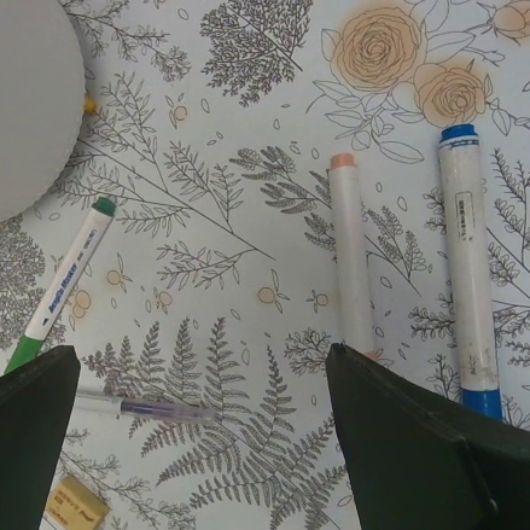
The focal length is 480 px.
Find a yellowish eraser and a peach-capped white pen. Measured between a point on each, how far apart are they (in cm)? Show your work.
Yellowish eraser: at (79, 507), depth ≈ 26.8 cm
Peach-capped white pen: at (348, 254), depth ≈ 22.0 cm
Difference in the image plane ≈ 19.7 cm
Depth difference = 26.8 − 22.0 = 4.8 cm
Distance = √(difference in the image plane² + depth difference²) = √(19.7² + 4.8²) = 20.3 cm
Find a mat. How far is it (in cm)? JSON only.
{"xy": [203, 362], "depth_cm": 25.3}
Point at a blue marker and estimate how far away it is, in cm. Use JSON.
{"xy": [467, 272], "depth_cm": 19.8}
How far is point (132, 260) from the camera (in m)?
0.27
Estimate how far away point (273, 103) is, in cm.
23.6
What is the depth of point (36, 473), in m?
0.11
